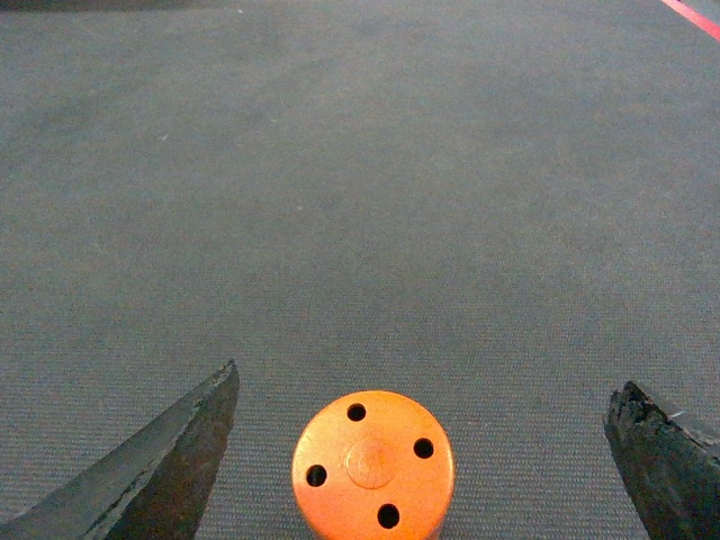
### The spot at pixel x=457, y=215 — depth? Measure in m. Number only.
0.332

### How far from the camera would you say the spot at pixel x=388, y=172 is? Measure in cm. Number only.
37.7

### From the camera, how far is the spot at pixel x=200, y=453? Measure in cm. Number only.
8.4

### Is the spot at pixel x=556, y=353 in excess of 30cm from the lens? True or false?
False

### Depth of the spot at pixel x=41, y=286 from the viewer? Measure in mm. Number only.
290

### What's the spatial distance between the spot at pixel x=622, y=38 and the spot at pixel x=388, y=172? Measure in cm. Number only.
46.7

